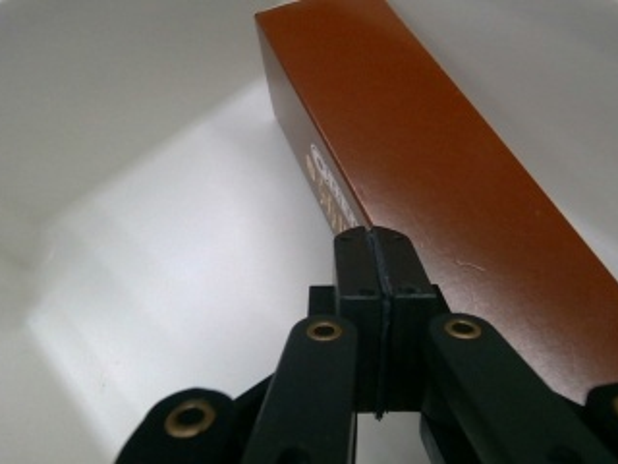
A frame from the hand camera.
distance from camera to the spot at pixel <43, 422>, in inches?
5.6 inches
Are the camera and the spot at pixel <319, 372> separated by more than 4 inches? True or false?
False
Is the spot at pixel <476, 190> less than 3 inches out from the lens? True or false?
False
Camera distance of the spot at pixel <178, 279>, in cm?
17.0 centimeters
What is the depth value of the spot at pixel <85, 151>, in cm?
17.8 centimeters
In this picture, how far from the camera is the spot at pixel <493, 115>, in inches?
6.5 inches
